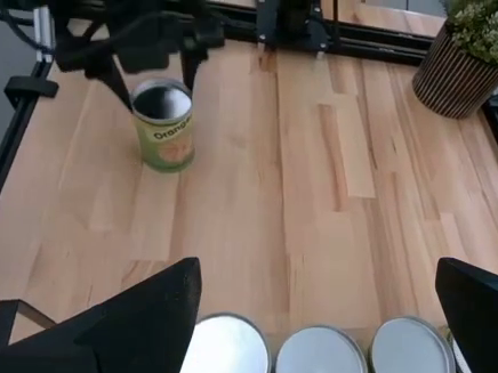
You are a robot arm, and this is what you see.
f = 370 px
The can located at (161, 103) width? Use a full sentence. The physical width of the can located at (161, 103) comes out to 6.2cm.
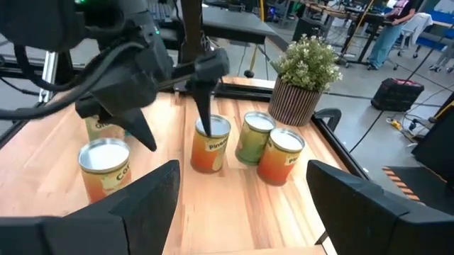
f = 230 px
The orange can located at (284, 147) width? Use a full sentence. The physical width of the orange can located at (284, 147) comes out to 6.1cm.
